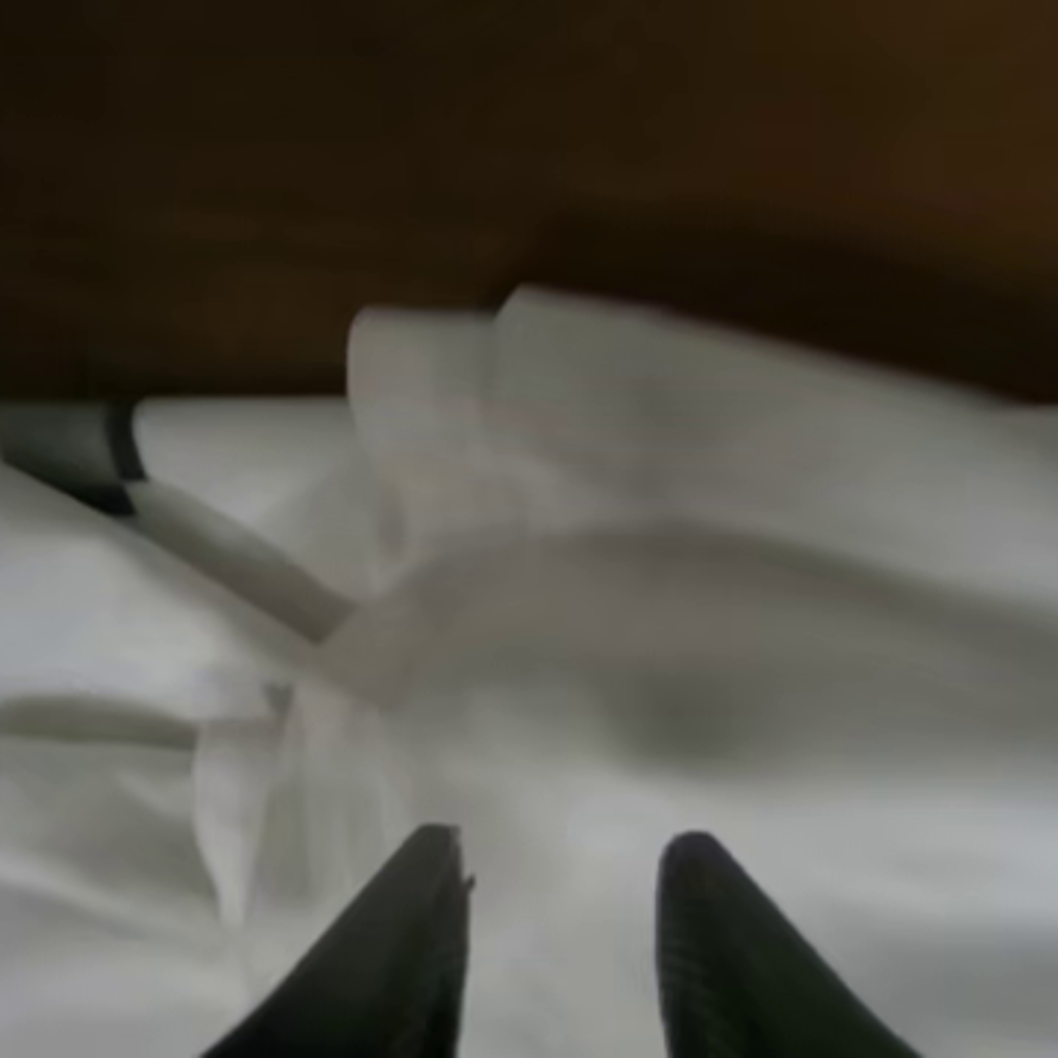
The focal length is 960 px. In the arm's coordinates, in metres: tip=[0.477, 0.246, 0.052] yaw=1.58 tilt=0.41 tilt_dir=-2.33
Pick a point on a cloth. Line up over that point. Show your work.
Cloth: at (1047, 665)
Where the gripper would land: (665, 707)
Gap right in the image ≈ 0.053 m
Gap up in the image ≈ 0.011 m
Image right, in the arm's axes = (cos(yaw), sin(yaw)) = (cos(1.58), sin(1.58)) = (-0.009, 1.000)
Image up, in the arm's axes = (-sin(yaw), cos(yaw)) = (-1.000, -0.009)
Move = gap right × image right + gap up × image up = 0.053 × (-0.009, 1.000) + 0.011 × (-1.000, -0.009) = (-0.011, 0.053) m
Target = tip + move = (0.477, 0.246) + (-0.011, 0.053) = (0.466, 0.299) m
Length of the move = √((-0.011)² + 0.053²) = 0.054 m
Lined up before the move (within 0.02 m)? 0.054 ≥ 0.02, so no
